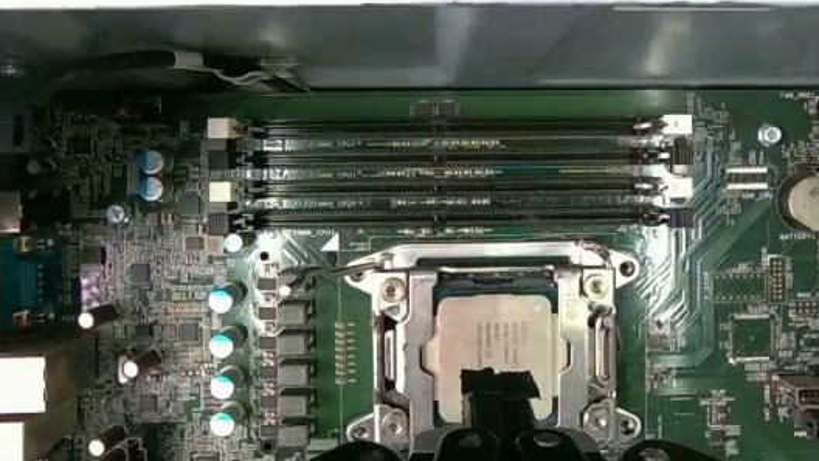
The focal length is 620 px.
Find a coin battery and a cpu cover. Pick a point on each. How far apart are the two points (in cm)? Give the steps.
Coin battery: pixel (813, 197), depth ≈ 21.3 cm
Cpu cover: pixel (405, 357), depth ≈ 20.5 cm
Difference in the image plane ≈ 15.1 cm
Depth difference = 21.3 - 20.5 = 0.8 cm
Straight-line distance = √(difference in the image plane² + depth difference²) = √(15.1² + 0.8²) = 15.1 cm
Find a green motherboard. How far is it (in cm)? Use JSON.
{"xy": [739, 294], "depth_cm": 21.7}
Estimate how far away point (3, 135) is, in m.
0.164
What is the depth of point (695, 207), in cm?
21.7
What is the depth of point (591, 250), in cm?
21.1
